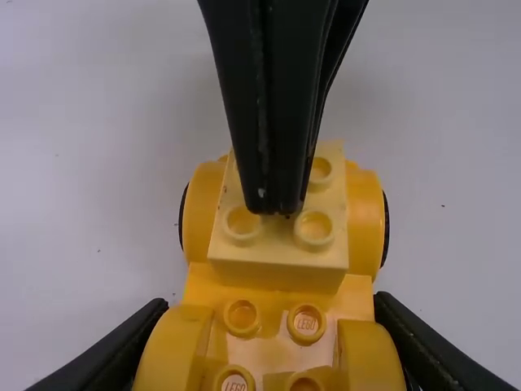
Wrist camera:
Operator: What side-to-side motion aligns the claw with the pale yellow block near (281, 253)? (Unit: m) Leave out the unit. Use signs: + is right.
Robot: 0.003
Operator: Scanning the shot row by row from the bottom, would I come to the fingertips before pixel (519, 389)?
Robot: no
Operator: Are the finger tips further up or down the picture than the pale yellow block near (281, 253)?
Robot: down
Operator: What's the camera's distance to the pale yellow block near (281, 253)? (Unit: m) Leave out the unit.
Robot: 0.072
